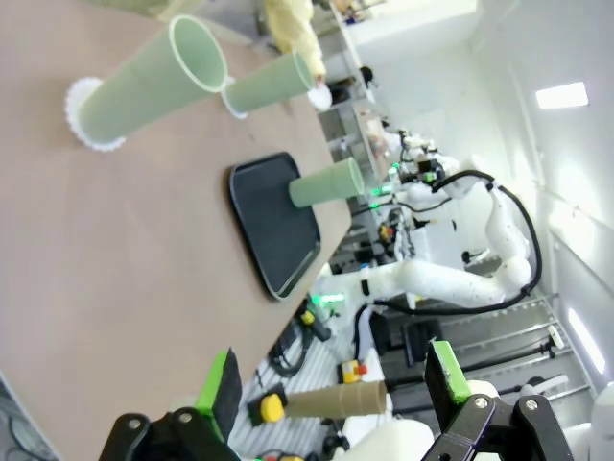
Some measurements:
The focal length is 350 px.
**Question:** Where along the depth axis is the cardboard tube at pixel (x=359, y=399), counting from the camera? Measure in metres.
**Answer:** about 0.762 metres

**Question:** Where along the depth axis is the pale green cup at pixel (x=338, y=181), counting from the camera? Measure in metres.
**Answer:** about 0.762 metres

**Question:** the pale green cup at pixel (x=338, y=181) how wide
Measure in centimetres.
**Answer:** about 7.1 centimetres

